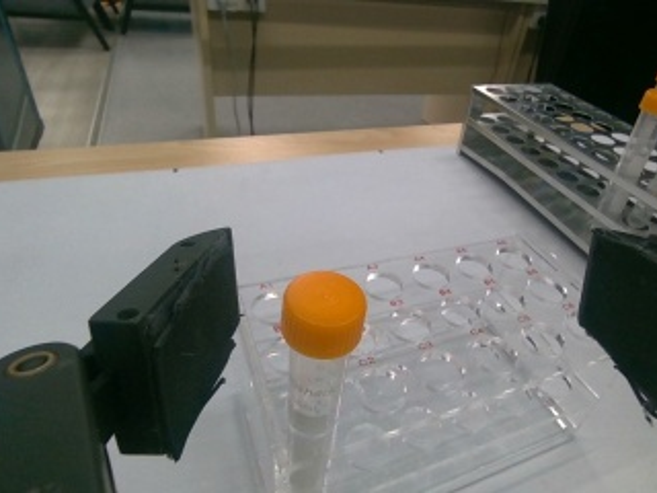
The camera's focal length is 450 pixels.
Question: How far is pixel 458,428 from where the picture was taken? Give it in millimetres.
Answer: ~163 mm

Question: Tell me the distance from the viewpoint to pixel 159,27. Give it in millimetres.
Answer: ~3641 mm

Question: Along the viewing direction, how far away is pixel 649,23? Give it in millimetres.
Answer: ~1060 mm

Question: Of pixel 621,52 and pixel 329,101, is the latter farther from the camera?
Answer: yes

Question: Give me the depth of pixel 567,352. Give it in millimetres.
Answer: ~166 mm

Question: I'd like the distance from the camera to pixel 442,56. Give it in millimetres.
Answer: ~1608 mm

